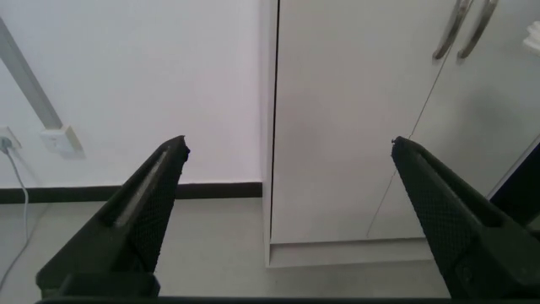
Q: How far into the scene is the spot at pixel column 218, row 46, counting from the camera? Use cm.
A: 67.4
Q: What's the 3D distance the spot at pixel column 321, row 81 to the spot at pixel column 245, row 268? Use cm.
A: 62.1
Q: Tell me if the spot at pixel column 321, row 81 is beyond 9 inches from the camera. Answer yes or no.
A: Yes
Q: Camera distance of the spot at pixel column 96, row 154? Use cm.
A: 85.0
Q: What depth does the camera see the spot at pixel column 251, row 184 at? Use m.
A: 0.959
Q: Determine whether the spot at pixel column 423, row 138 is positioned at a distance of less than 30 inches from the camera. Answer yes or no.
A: Yes
